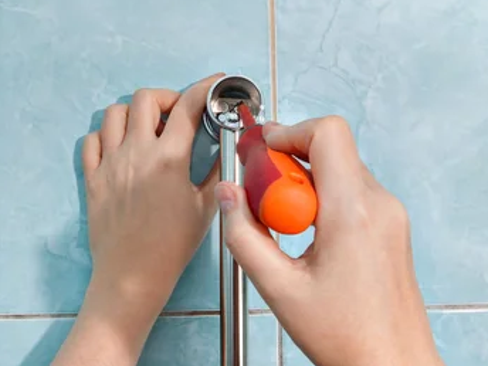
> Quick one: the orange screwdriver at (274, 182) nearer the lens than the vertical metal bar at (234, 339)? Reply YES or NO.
YES.
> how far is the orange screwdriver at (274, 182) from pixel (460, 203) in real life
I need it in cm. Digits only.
27.5
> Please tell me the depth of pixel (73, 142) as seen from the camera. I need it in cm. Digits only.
98.4
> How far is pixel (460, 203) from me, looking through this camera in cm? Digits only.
99.0
